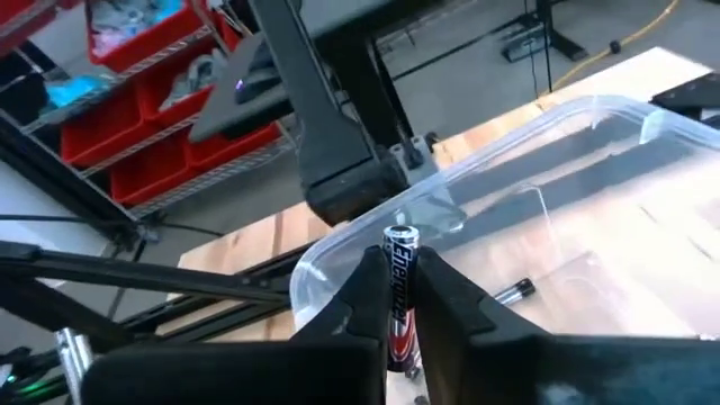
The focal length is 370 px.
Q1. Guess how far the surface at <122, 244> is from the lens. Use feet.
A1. About 7.9 feet

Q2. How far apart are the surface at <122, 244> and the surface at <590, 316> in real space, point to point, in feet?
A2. About 9.2 feet

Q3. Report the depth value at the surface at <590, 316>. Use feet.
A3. About 1.0 feet

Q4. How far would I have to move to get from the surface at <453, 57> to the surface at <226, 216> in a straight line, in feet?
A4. About 5.9 feet

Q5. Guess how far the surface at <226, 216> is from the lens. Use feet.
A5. About 7.0 feet

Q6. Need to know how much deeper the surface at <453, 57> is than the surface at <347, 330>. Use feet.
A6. About 7.8 feet

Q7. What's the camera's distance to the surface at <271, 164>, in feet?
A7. About 7.6 feet

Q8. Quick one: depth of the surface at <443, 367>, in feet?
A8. About 0.2 feet

